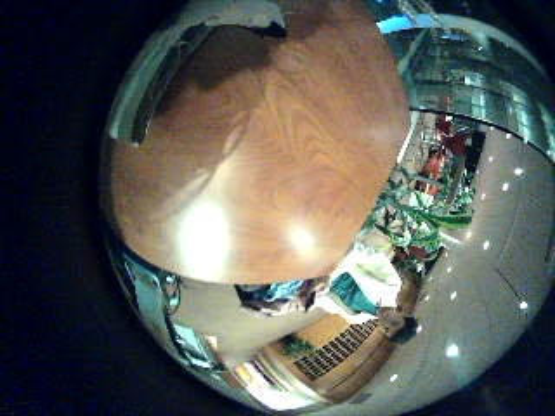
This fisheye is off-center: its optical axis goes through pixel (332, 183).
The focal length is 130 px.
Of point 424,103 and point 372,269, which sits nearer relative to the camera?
point 372,269

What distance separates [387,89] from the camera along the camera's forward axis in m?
0.26

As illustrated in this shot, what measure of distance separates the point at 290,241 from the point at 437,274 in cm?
670.9

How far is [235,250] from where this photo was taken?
14.7cm

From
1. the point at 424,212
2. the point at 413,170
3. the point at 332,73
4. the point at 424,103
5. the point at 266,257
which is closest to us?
the point at 332,73

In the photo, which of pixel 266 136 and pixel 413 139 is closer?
pixel 266 136

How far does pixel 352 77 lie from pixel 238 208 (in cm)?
26.9

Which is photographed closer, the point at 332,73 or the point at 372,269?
the point at 332,73

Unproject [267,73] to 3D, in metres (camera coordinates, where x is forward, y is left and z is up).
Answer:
(0.109, 0.074, 0.124)

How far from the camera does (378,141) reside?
0.30 m

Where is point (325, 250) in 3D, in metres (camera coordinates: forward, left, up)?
(0.298, 0.019, -0.166)

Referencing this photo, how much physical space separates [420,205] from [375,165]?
338mm

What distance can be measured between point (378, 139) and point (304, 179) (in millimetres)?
212

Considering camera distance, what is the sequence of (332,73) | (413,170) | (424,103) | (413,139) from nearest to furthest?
(332,73), (424,103), (413,139), (413,170)

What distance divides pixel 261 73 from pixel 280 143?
0.09m

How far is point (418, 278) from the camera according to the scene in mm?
4187

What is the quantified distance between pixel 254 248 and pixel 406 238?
776 mm

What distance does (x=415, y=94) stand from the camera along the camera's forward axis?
28.51 inches

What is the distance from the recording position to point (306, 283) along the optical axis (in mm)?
489

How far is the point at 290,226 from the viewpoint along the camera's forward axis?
8.05 inches

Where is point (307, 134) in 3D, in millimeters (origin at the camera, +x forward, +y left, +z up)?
(173, 35, 68)

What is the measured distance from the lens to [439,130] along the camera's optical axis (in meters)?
2.70

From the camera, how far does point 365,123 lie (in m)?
0.24
